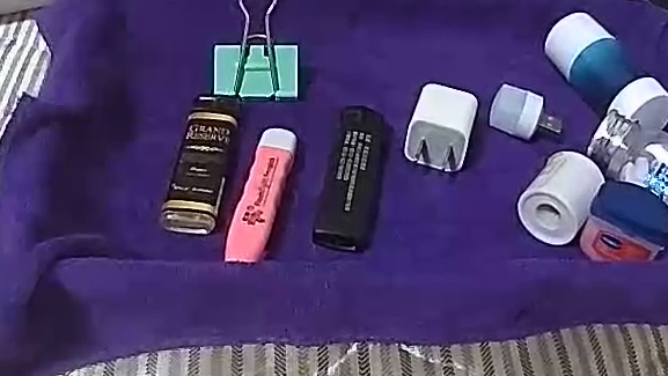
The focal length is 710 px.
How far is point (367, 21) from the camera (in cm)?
37.7
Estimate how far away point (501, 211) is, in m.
0.308
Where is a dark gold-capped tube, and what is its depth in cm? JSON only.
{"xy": [204, 178], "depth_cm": 29.5}
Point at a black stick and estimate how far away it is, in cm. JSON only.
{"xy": [351, 190], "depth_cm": 29.5}
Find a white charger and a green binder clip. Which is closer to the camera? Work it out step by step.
White charger: at (441, 130), depth ≈ 30.5 cm
Green binder clip: at (258, 68), depth ≈ 33.7 cm
Compare the depths: 30.5 < 33.7
Answer: white charger
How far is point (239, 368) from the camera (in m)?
0.257
